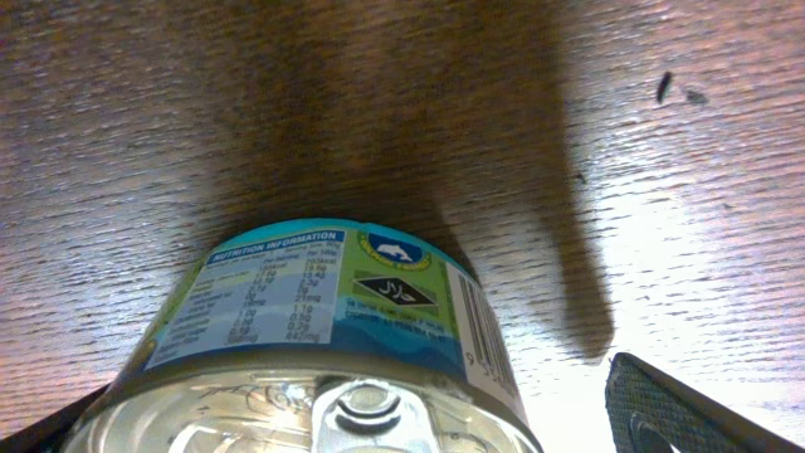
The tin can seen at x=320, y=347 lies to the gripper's left.
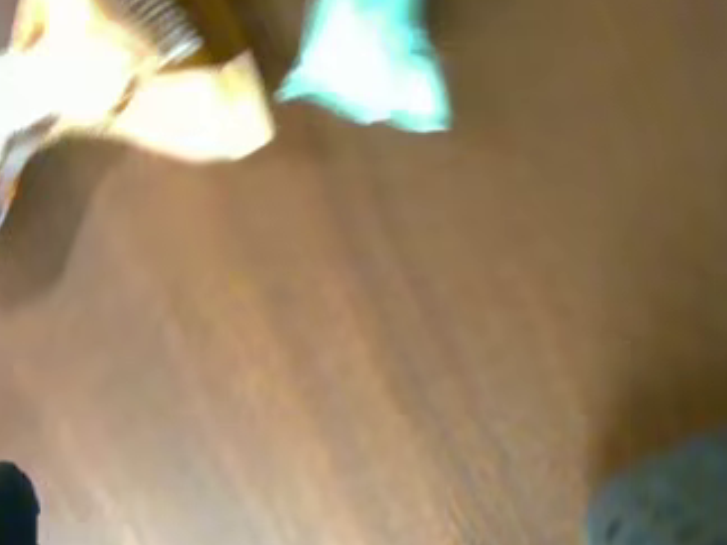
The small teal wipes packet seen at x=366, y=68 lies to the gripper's left.
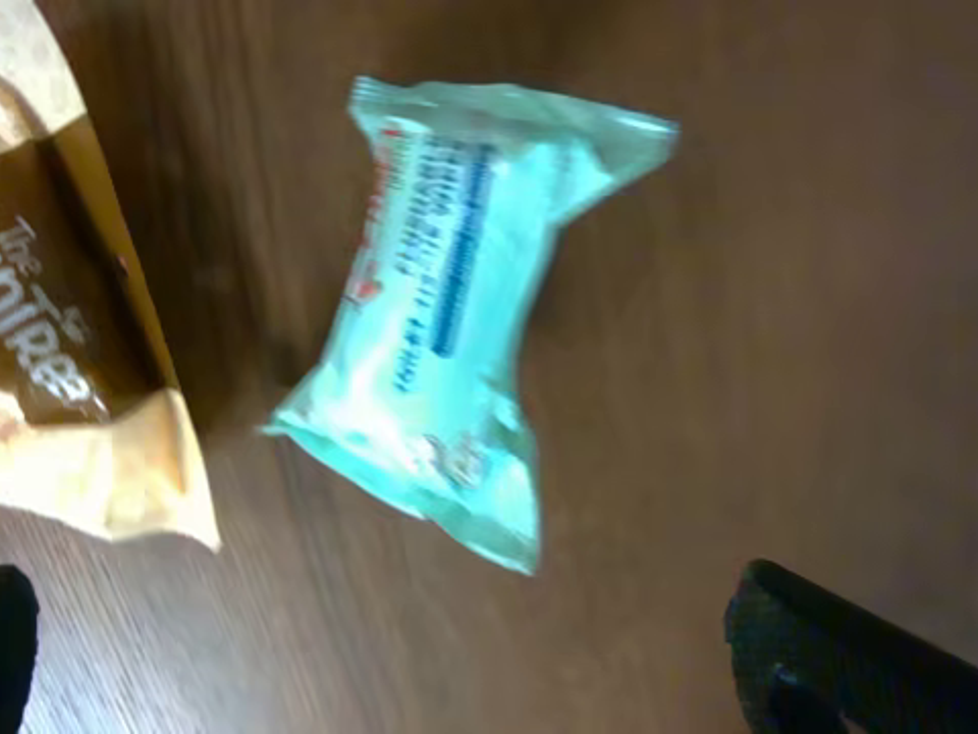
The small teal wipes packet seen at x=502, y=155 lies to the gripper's right.
